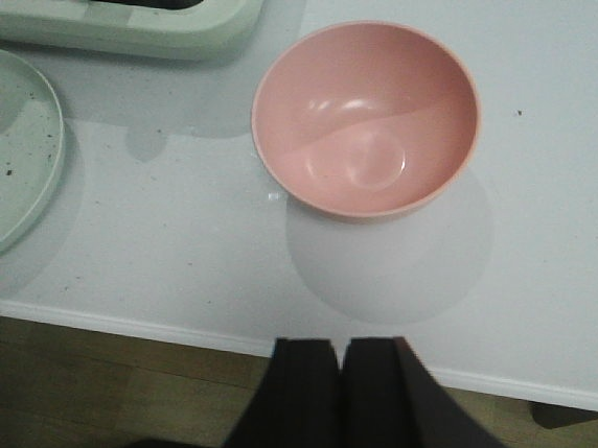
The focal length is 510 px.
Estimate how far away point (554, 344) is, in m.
0.302
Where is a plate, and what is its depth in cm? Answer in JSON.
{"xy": [31, 114], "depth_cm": 37.3}
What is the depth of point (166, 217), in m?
0.344
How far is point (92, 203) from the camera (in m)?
0.350
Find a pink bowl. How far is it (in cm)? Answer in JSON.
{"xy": [366, 112], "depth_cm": 35.7}
